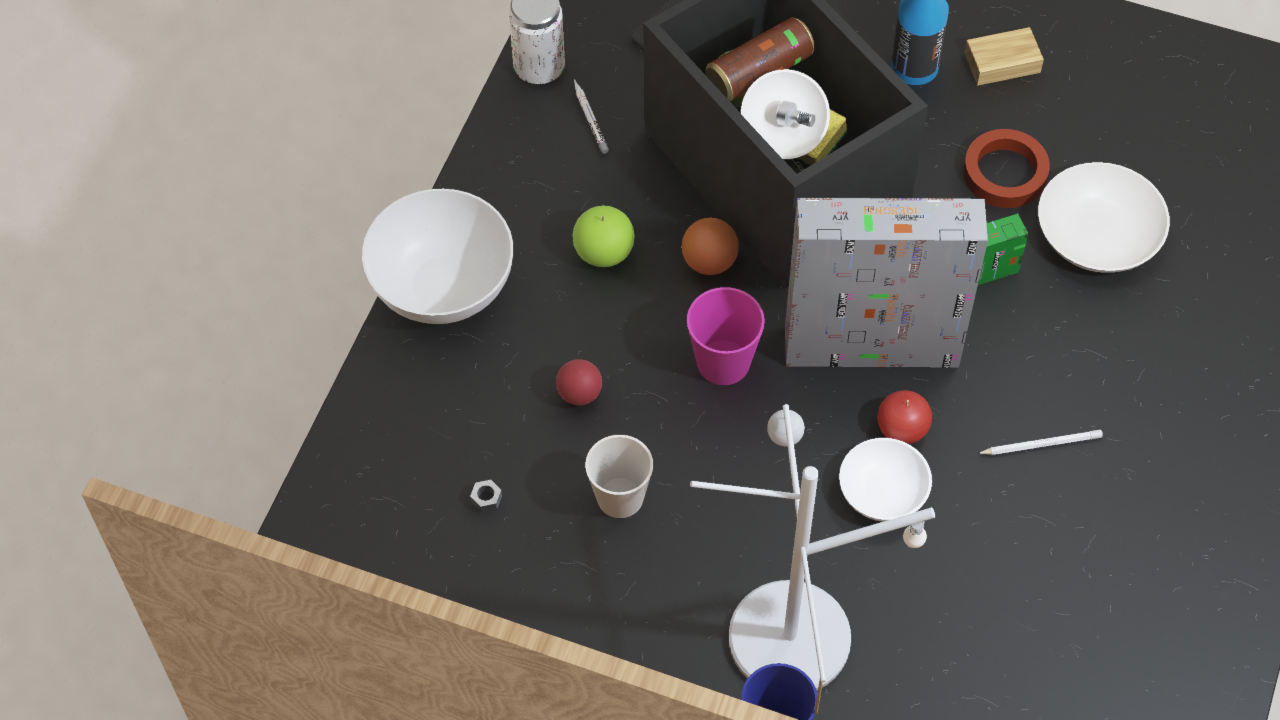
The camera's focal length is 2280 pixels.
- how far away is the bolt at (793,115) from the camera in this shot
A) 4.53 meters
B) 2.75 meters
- B
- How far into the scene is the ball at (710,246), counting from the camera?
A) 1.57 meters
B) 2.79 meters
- B
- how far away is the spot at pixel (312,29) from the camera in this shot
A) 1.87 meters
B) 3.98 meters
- B
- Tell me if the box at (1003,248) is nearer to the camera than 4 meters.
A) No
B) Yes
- B
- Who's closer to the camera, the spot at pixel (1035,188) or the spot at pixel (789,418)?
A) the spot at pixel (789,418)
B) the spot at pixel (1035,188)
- A
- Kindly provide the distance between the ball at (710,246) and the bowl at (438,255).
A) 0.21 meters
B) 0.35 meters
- B
